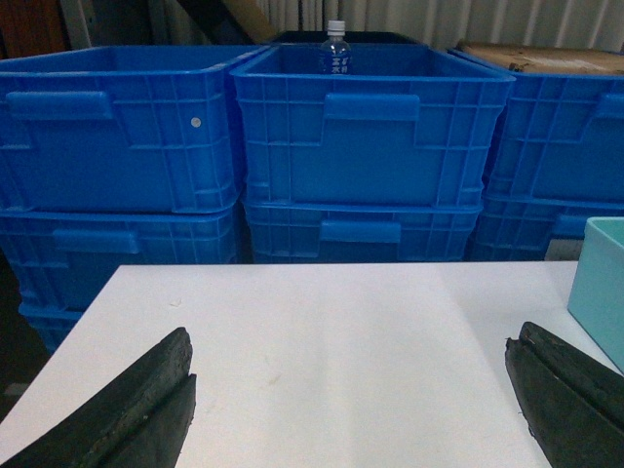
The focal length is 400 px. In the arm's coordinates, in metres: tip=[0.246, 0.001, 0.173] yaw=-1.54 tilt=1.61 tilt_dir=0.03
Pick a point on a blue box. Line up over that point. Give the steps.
Blue box: pixel (600, 283)
Where the gripper would land: below the picture
Error right in the picture ≈ 0.248 m
Error up in the picture ≈ 0.219 m
Picture right, in the arm's axes = (cos(yaw), sin(yaw)) = (cos(-1.54), sin(-1.54)) = (0.031, -1.000)
Picture up, in the arm's axes = (-sin(yaw), cos(yaw)) = (1.000, 0.031)
Move = error right * picture right + error up * picture up = 0.248 * (0.031, -1.000) + 0.219 * (1.000, 0.031) = (0.227, -0.241) m
Target = tip + move = (0.246, 0.001) + (0.227, -0.241) = (0.473, -0.240) m
Length of the move = sqrt(0.227^2 + (-0.241)^2) = 0.331 m
Lined up to begin with (within 0.02 m)? 0.331 >= 0.02, so no
